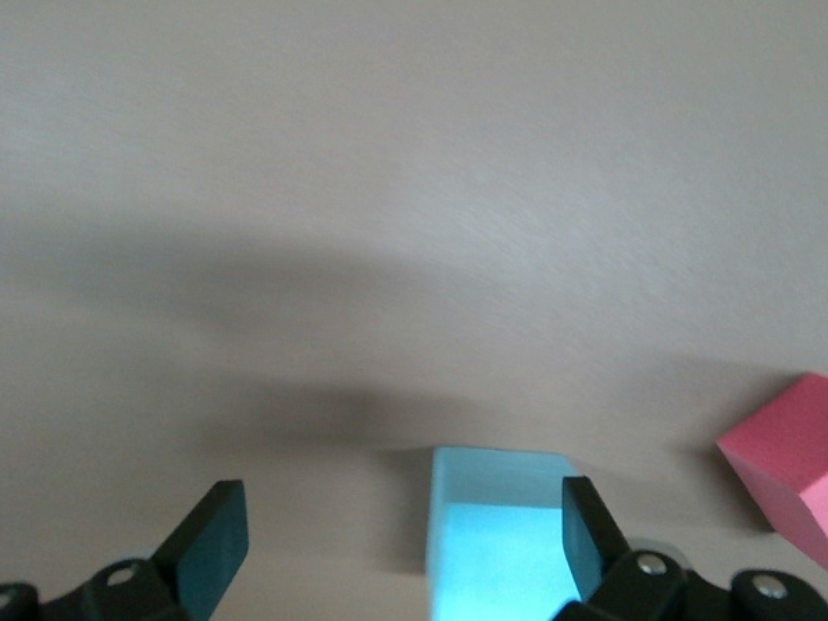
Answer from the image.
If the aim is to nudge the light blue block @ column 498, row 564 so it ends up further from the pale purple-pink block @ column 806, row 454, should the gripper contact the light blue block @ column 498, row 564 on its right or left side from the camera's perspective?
right

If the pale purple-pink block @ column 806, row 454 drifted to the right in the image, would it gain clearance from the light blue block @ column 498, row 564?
yes

